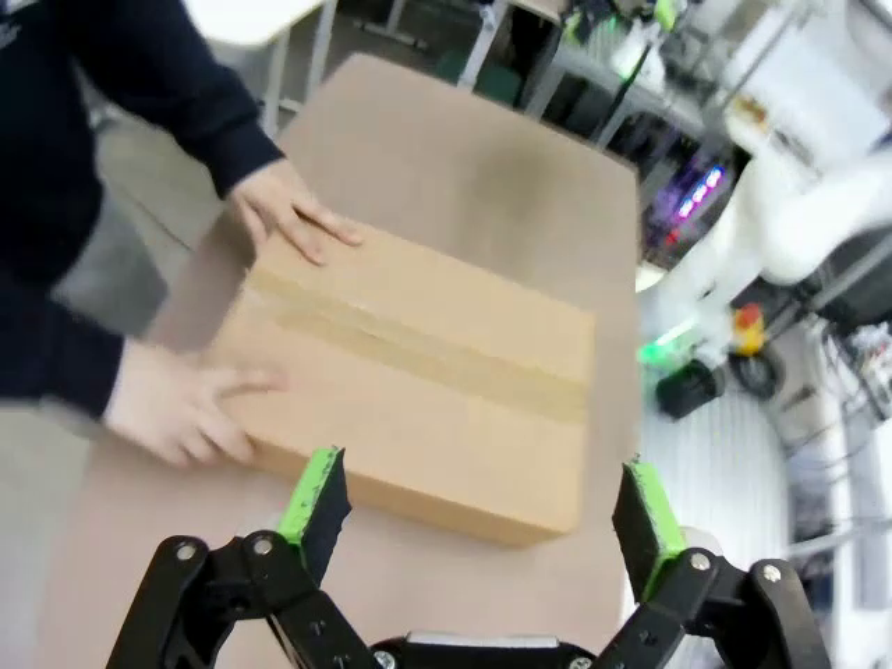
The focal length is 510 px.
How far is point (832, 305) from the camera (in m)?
0.976
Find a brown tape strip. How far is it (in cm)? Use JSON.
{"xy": [388, 342], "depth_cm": 46.2}
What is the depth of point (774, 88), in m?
1.436
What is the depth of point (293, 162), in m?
0.673
